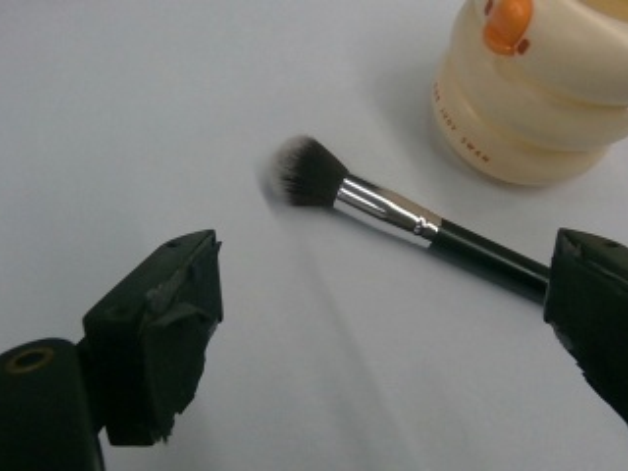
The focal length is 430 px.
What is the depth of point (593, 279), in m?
0.081
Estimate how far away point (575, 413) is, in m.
0.192
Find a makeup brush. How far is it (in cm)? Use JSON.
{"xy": [316, 181], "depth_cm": 20.3}
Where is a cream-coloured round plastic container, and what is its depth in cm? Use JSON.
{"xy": [562, 69], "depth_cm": 16.1}
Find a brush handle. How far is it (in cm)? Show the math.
Pixel: (460, 246)
Edge pixels: (484, 278), (499, 246)
Size in the image = √((499 - 484)² + (278 - 246)²) = 35 px
Actual size ≈ 1.7 cm
Depth = focal length × actual size / size in the image = 430 × 1.7 / 35 = 20.9 cm
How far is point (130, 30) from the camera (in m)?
0.254
